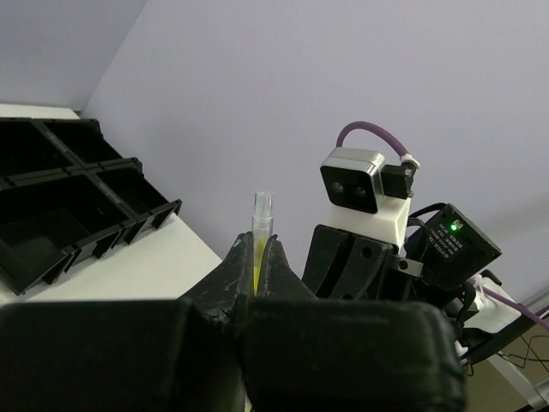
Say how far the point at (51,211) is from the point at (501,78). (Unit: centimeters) 78.5 centimeters
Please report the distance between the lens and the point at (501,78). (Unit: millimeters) 586 millimeters
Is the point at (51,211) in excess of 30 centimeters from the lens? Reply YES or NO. YES
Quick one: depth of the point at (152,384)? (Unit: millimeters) 35 millimeters
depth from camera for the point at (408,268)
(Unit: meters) 0.216 meters
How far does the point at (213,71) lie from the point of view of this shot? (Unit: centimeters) 71.5 centimeters
